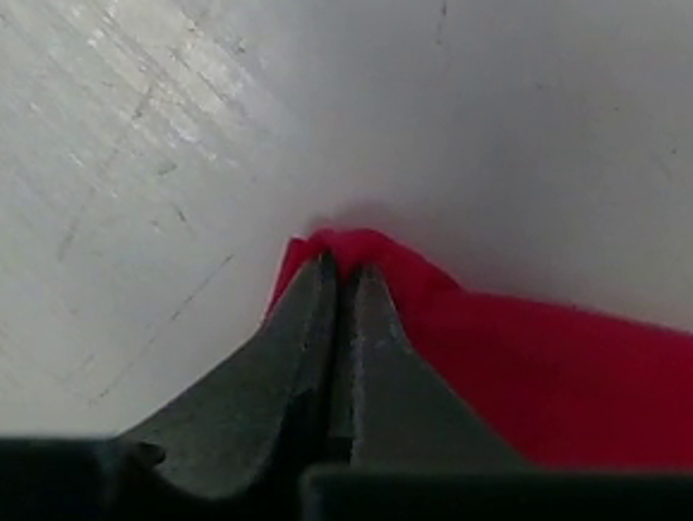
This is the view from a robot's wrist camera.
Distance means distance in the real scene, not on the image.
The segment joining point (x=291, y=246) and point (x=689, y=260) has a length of 67 mm.
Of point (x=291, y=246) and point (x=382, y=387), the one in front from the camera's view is point (x=382, y=387).
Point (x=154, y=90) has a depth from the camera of 152 mm.
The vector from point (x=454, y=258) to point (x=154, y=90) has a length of 57 mm.
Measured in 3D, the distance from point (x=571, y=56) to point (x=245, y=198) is 58 mm.
